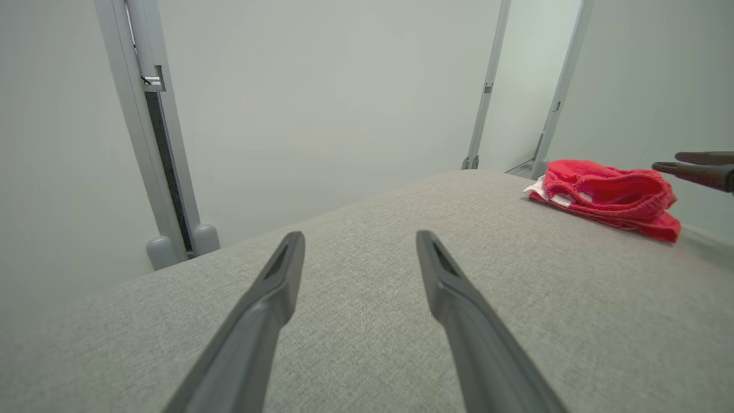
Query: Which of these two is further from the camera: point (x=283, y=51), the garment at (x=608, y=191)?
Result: point (x=283, y=51)
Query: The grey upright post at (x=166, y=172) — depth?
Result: roughly 45.9 cm
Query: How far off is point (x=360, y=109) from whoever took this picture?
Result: roughly 67.7 cm
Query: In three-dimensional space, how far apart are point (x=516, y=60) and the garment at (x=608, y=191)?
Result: roughly 101.4 cm
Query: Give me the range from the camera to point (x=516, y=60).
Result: roughly 107.8 cm
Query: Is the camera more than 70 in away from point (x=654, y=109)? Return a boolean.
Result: false
